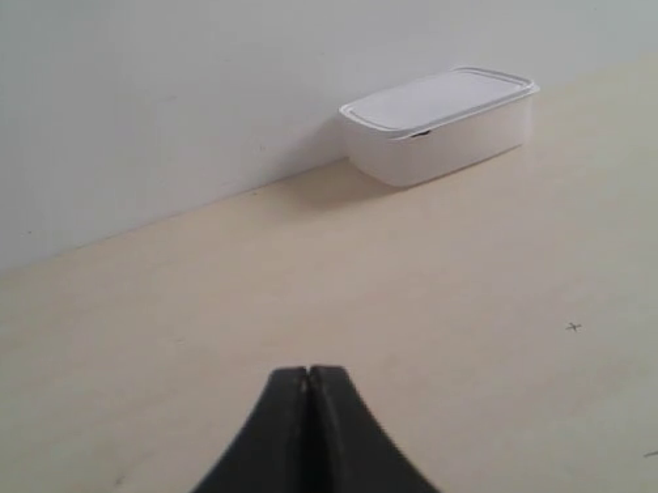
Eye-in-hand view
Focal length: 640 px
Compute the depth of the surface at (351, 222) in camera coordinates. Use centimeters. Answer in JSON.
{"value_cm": 60.2}
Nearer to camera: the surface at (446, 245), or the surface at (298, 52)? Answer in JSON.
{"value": "surface at (446, 245)"}
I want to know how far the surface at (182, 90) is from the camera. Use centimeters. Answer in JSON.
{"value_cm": 63.5}
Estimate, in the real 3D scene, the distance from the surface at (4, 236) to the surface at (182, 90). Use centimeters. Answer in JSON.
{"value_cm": 22.4}
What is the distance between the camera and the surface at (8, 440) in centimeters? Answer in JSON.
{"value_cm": 41.8}
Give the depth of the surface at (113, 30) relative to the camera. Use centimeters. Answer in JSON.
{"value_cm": 58.4}
